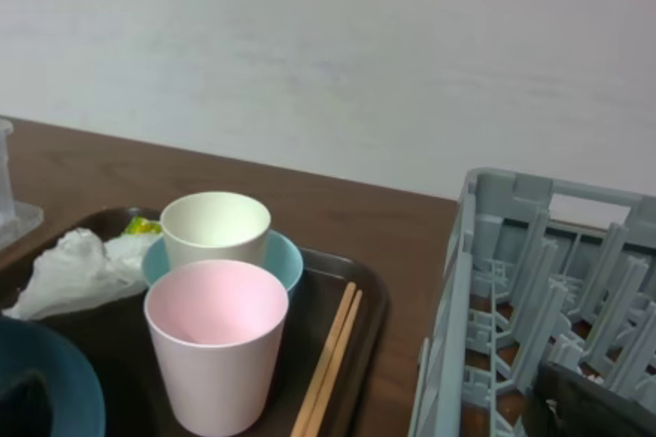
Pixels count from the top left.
To narrow the gripper's gap from the white cup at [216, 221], is a move to the left or to the right needed?
A. right
B. left
B.
Using the wrist camera's axes, express the position of the white cup at [216, 221] relative to the small light-blue bowl at [282, 254] as left/right, up/down and forward/back distances.
A. 4.8 cm right, 2.5 cm up, 2.2 cm back
B. 4.8 cm left, 2.5 cm up, 2.2 cm back
C. 4.8 cm left, 2.5 cm down, 2.2 cm back
D. 4.8 cm right, 2.5 cm down, 2.2 cm back
B.
